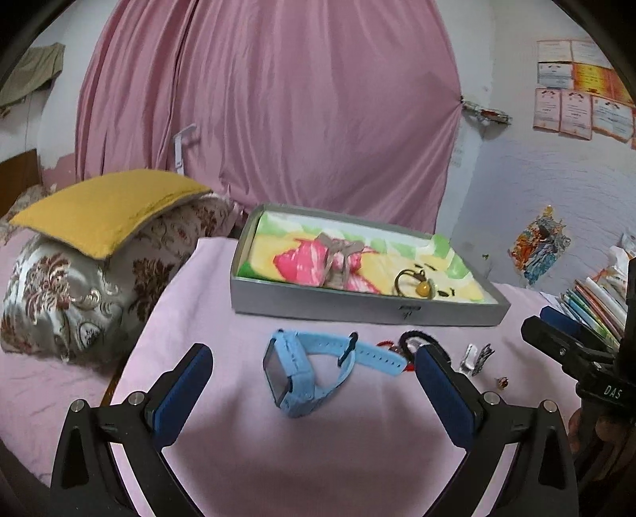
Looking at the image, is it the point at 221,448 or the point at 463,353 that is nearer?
the point at 221,448

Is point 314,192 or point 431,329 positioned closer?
point 431,329

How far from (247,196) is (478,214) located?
137.3cm

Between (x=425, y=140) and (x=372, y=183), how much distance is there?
0.42 metres

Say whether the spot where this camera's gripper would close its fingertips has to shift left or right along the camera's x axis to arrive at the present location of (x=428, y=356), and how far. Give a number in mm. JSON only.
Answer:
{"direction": "right", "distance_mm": 50}

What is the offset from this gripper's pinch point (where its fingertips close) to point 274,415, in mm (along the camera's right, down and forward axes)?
(-25, 53, 6)

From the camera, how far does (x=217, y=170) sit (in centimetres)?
118.4

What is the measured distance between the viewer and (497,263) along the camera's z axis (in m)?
1.05

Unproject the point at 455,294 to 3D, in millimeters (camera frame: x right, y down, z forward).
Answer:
(204, 25, 312)

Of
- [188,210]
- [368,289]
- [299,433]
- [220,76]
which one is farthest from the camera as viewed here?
[220,76]

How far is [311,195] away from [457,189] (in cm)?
93.1

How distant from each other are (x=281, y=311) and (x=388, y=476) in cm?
15.5

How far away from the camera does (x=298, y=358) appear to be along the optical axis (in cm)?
13.9

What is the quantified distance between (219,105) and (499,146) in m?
1.60

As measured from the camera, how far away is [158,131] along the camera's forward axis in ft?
3.24

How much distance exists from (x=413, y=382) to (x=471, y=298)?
0.21 metres

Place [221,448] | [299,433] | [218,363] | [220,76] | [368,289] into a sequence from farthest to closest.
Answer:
[220,76] → [368,289] → [218,363] → [299,433] → [221,448]

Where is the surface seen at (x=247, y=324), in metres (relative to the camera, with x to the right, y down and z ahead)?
(-0.057, 0.040, 0.200)

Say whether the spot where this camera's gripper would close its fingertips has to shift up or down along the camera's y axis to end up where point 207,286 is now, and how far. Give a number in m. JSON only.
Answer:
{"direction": "up", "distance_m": 0.025}

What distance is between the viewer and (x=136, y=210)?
0.38 metres

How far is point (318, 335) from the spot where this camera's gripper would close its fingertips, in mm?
43

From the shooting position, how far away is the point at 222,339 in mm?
180

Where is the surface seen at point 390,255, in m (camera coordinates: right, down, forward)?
(0.125, -0.036, 0.386)

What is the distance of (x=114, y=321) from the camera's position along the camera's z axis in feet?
1.10

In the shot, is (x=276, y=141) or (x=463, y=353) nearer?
(x=463, y=353)

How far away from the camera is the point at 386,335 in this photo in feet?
0.72

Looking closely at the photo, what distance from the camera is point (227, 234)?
1025 millimetres
